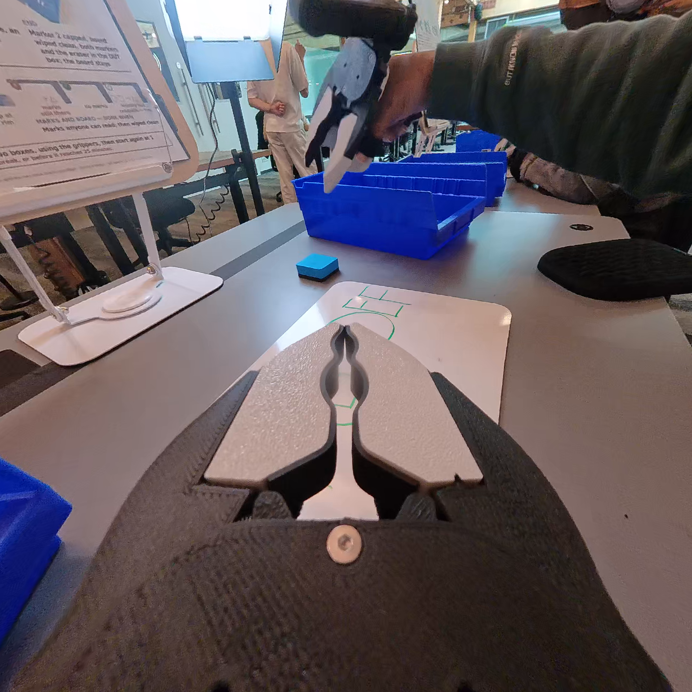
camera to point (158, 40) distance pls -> 3.695 metres
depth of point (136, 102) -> 0.348 metres
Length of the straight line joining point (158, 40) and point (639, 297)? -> 5.782 metres
